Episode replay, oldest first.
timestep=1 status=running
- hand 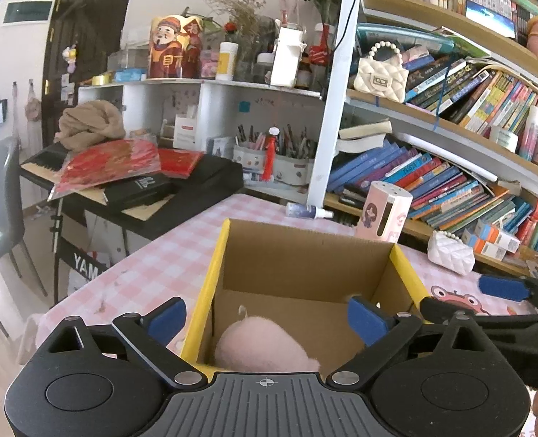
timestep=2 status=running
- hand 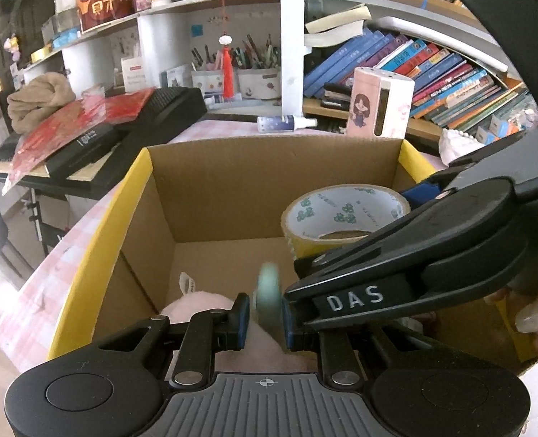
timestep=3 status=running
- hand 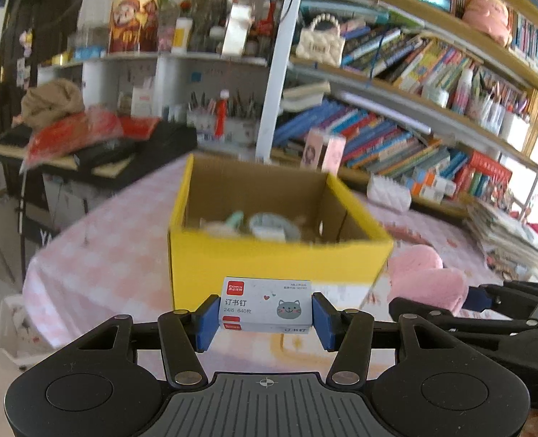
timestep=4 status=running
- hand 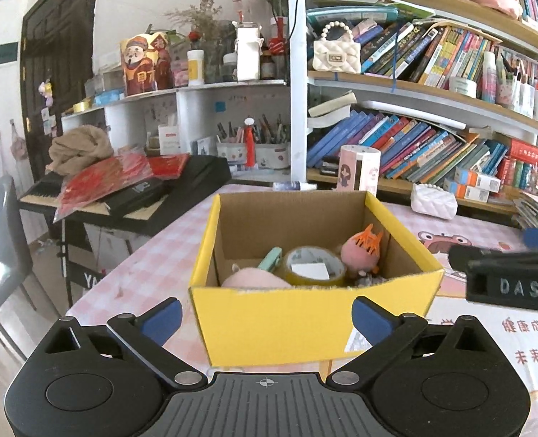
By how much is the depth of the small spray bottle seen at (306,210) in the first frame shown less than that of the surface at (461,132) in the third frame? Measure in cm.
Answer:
14.2
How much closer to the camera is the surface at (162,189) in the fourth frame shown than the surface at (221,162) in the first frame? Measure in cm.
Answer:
10.7
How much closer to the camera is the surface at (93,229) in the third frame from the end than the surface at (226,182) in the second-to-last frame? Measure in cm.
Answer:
12.5
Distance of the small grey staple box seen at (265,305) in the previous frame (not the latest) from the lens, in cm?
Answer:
13.5
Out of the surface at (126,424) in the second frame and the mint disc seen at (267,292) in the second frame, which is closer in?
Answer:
surface at (126,424) in the second frame
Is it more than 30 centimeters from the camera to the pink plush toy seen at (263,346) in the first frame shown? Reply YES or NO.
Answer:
NO.
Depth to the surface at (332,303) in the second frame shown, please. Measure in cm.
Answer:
7.9
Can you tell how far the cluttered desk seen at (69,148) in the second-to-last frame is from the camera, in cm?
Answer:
57.5
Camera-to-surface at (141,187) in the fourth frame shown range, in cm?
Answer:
61.6
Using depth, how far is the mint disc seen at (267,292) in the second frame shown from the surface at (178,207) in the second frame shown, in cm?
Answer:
16.1
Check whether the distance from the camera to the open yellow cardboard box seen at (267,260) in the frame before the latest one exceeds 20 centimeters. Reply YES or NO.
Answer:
YES.
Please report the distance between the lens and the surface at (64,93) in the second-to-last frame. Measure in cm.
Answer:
74.8
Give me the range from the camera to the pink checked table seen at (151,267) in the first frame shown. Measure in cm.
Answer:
39.7
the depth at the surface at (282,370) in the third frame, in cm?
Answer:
24.4
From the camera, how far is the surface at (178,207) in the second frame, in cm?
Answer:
24.9
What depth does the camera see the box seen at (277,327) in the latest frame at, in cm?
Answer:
22.4
